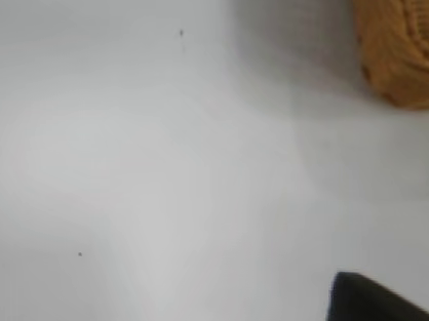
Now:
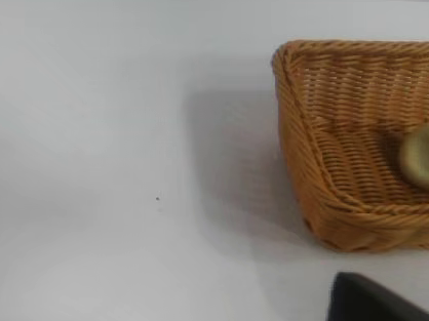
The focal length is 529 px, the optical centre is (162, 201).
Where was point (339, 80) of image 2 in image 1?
out of view
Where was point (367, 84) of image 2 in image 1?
out of view
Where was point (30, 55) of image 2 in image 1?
out of view
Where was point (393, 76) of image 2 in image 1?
out of view
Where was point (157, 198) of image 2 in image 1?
[181, 30]
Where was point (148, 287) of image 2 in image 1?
[167, 147]
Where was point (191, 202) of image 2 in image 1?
[223, 37]
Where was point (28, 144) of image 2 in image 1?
out of view
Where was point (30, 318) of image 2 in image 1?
[32, 181]
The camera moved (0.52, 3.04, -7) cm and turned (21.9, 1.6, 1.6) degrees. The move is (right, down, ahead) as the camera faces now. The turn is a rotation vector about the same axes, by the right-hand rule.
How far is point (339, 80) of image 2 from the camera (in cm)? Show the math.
Match in image 1: out of view, so can't triangulate
Depth: about 48.4 cm
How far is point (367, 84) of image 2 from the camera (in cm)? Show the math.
Match in image 1: out of view, so can't triangulate
Depth: about 49.0 cm
